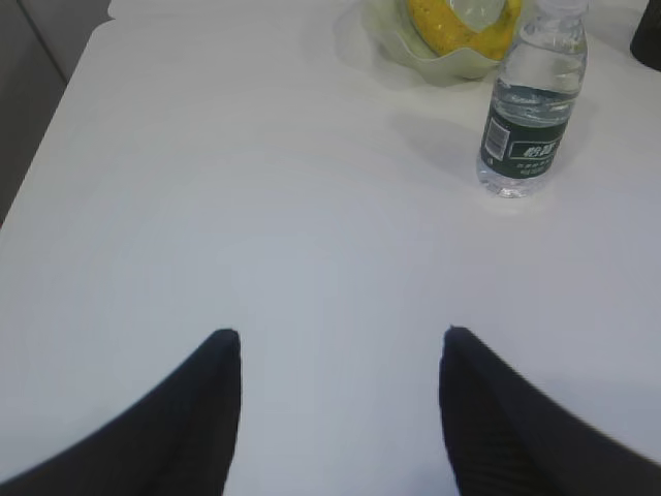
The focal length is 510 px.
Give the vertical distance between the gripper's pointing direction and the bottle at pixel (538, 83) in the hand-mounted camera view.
Go 4.2 cm up.
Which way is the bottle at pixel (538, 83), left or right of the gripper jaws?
The answer is right.
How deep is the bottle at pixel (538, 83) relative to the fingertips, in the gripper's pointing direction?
Looks like 26.1 cm.
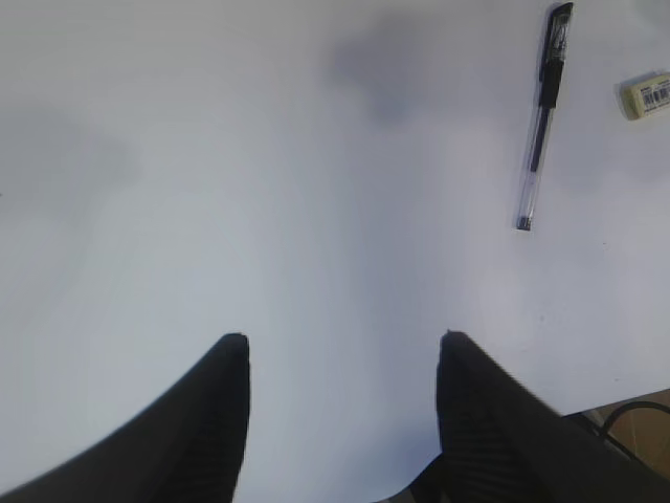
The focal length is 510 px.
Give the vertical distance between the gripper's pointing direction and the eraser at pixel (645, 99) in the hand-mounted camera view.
Go 3.2 cm up.
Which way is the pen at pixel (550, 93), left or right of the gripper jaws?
The answer is right.
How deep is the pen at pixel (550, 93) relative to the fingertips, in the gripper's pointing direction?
Looks like 25.4 cm.
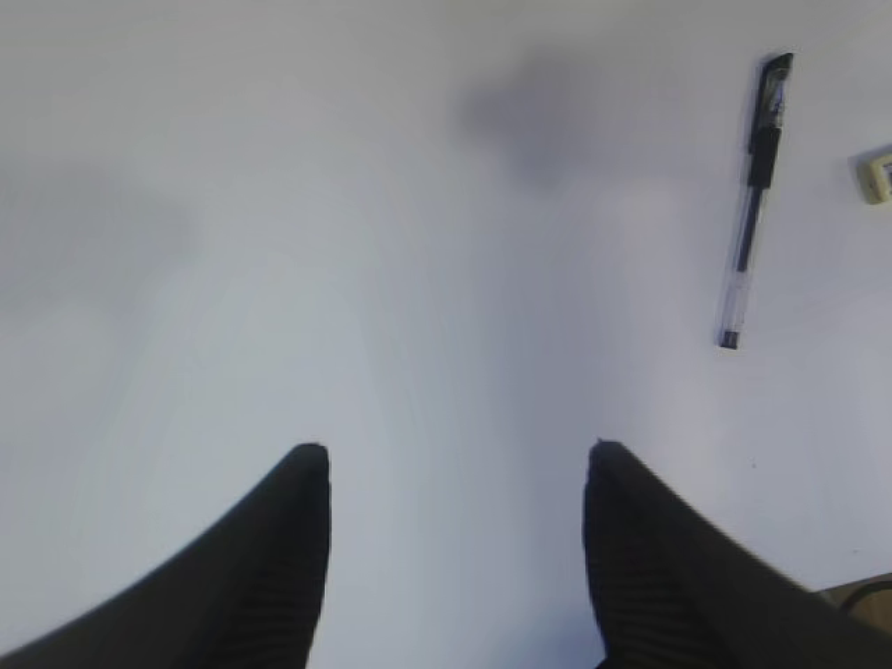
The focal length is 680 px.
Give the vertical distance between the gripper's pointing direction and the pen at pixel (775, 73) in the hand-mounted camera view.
Go 6.0 cm up.
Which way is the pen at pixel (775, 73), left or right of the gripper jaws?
The answer is right.
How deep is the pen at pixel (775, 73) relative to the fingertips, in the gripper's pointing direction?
Looks like 26.8 cm.
